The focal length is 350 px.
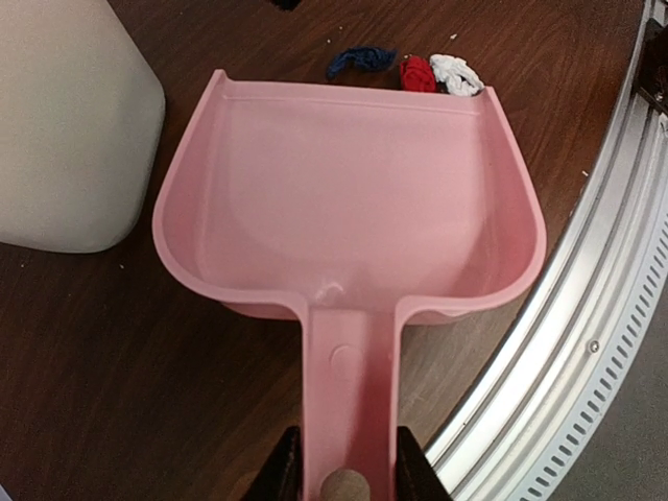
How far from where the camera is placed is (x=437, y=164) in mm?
148

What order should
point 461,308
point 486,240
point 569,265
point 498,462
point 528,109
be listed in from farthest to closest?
point 528,109 → point 569,265 → point 498,462 → point 486,240 → point 461,308

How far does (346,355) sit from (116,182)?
0.753ft

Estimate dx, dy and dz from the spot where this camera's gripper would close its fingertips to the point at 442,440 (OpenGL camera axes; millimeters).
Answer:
(74, -83, -143)

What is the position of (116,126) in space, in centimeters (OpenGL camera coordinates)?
(-16.3, 9.7, -20.4)

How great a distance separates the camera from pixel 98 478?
0.236 meters

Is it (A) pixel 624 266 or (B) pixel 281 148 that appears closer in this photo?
(B) pixel 281 148

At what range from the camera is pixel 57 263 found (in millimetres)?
269

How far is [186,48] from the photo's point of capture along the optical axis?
0.983 ft

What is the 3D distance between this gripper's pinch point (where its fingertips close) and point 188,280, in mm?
66

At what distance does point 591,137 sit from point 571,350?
20.5 cm

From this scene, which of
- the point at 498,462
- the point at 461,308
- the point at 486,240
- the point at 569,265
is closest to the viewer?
the point at 461,308

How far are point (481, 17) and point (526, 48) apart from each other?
59 mm

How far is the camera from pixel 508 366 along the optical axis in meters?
0.243

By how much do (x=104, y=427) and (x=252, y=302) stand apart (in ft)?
0.922

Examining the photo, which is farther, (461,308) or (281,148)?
(281,148)

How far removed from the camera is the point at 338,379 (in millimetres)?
88

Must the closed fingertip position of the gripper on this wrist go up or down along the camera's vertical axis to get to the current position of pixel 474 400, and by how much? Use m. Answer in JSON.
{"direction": "down", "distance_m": 0.052}

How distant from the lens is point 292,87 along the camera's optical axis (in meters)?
0.161

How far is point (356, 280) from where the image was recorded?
0.131m

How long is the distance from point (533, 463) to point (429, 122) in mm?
269

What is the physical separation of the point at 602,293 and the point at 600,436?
0.421 feet

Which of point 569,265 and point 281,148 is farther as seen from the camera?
point 569,265

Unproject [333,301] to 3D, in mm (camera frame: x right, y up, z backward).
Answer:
(-3, -15, -128)

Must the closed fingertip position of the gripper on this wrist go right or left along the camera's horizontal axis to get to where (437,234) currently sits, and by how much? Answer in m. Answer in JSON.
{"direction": "right", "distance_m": 0.037}

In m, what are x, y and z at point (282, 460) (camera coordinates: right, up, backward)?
(-0.014, -0.046, -0.072)

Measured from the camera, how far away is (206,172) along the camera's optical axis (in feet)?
0.460
